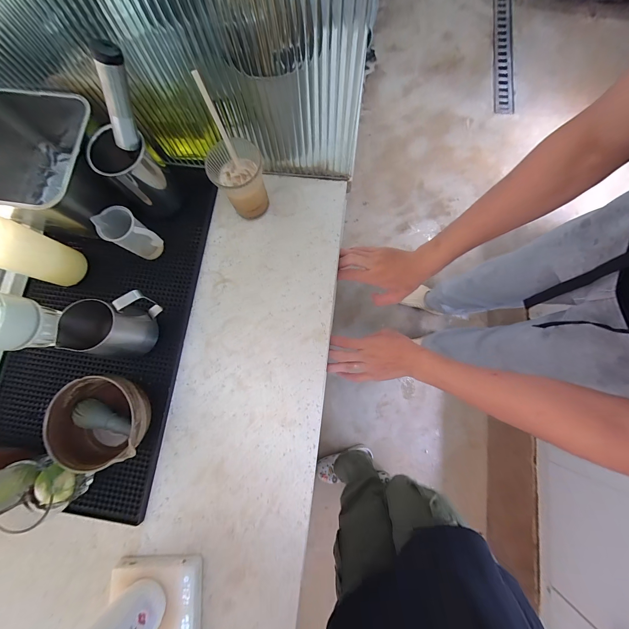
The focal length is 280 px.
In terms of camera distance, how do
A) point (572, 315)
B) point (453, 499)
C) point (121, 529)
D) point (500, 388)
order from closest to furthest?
point (500, 388) → point (121, 529) → point (572, 315) → point (453, 499)

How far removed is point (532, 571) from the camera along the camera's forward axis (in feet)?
3.34

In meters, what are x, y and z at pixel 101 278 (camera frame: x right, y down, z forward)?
(-0.373, -0.064, 0.486)

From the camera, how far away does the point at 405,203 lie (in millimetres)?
1299

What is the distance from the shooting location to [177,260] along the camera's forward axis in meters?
0.49

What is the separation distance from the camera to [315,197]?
0.51m

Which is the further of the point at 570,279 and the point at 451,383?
the point at 570,279

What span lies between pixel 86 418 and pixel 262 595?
35.3 centimetres

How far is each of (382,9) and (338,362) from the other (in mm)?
1698

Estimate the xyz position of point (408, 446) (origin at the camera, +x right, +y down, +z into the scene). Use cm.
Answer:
(38.5, 54.2, 114.1)

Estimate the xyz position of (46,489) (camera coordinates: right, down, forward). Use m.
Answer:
(-0.351, 0.228, 0.363)

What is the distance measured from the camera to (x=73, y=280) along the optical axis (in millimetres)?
471

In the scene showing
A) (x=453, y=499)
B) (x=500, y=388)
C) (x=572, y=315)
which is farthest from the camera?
(x=453, y=499)

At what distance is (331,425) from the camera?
1.14m

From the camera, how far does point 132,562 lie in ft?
1.30

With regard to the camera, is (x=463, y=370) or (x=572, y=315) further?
(x=572, y=315)

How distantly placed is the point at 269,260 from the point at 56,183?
0.38 m

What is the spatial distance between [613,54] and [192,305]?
2.00 metres

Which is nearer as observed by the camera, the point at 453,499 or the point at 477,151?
the point at 453,499

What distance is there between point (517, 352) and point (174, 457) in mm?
739

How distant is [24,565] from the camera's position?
1.336ft

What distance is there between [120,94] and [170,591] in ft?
2.12

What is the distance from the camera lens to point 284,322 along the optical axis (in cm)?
46.6
